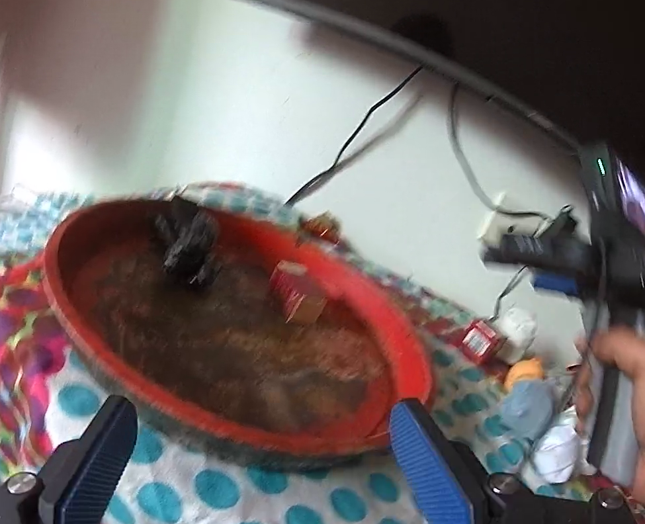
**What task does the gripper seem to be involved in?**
Moving small items into or out of a tray

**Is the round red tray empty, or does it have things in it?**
The tray has a few things in it but is mostly empty.

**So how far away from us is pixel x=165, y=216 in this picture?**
Estimated at 38.7cm.

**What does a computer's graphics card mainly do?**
It produces the images that are shown on the display.

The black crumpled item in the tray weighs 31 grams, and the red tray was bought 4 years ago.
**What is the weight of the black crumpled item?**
The black crumpled item weighs 31 grams.

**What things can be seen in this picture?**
Red tray, small boxes, crumpled black item, patterned cloth, cables, dark screen, gripper jaws, hand

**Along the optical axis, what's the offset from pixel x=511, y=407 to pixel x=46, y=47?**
Just about 26.3cm.

